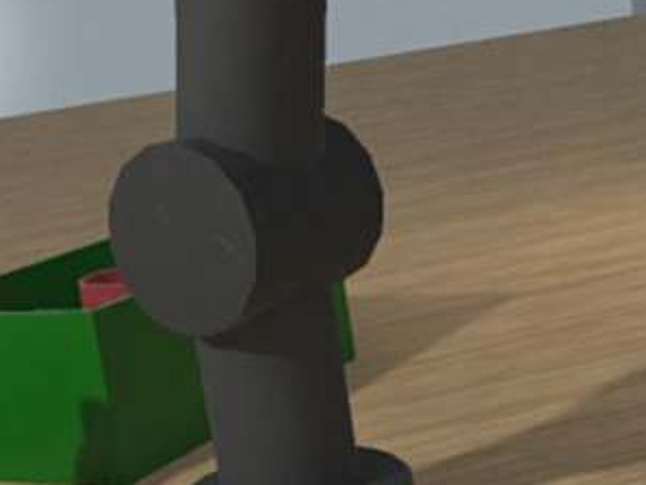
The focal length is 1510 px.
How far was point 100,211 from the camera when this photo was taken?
244.4cm

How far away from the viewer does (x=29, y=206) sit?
2.65 metres

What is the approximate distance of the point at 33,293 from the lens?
120.8 cm

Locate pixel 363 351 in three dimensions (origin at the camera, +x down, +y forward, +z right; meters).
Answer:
(0.091, 1.259, 0.033)

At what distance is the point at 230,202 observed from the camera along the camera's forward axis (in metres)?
0.75

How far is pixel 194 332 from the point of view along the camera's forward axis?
30.86 inches

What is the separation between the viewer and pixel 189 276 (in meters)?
0.78

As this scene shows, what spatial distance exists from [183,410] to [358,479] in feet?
0.81

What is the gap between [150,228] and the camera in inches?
30.95

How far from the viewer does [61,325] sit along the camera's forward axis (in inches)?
38.96

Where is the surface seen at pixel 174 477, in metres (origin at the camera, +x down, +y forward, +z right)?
(0.155, 1.003, -0.098)

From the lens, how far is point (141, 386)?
1.01 metres

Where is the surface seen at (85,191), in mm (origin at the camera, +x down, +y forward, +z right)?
(-92, 2755, -430)
